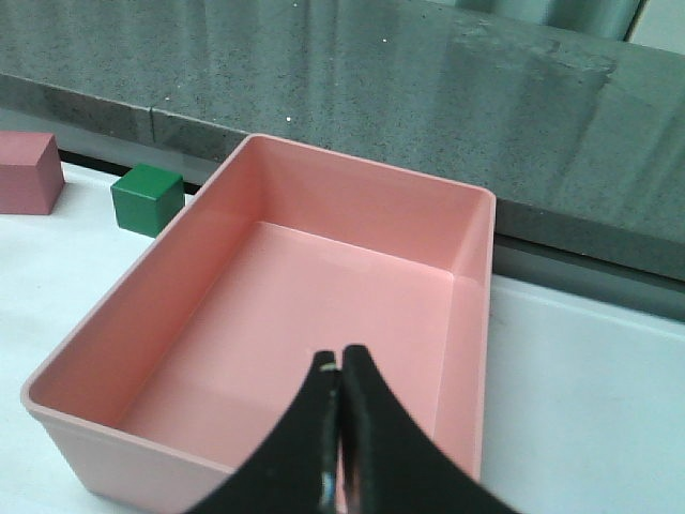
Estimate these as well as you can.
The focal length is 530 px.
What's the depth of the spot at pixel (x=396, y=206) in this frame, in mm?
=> 508 mm.
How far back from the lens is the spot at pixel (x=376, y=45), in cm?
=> 77.3 cm.
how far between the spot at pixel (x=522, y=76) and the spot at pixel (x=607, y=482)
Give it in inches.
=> 21.8 in.
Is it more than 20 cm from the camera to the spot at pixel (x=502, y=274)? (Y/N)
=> Y.
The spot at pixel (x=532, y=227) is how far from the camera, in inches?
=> 19.8 in.
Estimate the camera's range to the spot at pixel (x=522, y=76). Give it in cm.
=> 75.3 cm.
